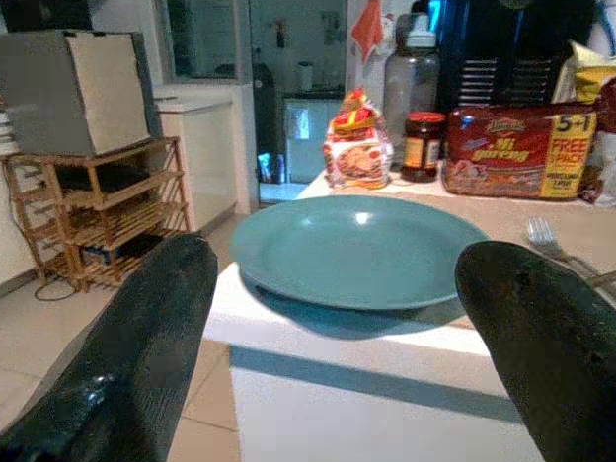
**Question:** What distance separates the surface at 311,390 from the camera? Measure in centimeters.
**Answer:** 33.6 cm

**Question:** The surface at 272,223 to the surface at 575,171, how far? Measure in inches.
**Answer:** 15.7 in

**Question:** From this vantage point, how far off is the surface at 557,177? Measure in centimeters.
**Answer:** 52.0 cm

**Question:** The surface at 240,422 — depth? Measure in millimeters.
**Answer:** 384 mm

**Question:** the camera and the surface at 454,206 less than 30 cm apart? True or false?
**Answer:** False

